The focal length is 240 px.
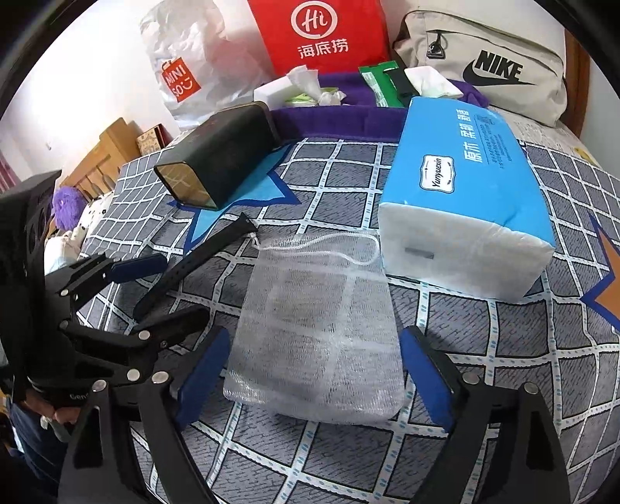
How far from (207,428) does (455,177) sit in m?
0.186

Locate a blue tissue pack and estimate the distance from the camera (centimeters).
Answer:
[464,202], 8.2 centimeters

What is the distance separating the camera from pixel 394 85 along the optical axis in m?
0.224

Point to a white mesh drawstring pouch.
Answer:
(318, 329)

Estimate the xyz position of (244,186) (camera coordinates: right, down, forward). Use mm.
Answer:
(-70, -77, 222)

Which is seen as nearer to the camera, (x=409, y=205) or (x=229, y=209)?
(x=409, y=205)

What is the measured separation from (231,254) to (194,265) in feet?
0.111

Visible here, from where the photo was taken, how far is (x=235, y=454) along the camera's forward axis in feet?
0.308

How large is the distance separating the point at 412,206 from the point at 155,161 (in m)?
0.456

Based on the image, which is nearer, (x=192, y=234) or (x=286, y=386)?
(x=286, y=386)

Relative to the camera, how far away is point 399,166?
4.13 inches

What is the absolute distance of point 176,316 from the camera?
12.4 cm

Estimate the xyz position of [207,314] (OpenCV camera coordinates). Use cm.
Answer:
(-7.0, 3.3, 14.2)

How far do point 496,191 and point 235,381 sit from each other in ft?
0.541

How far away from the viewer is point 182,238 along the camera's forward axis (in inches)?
7.96

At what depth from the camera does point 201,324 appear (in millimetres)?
139

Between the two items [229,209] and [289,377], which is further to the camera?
[229,209]

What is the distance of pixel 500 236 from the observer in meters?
0.076

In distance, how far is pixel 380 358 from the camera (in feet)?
0.359
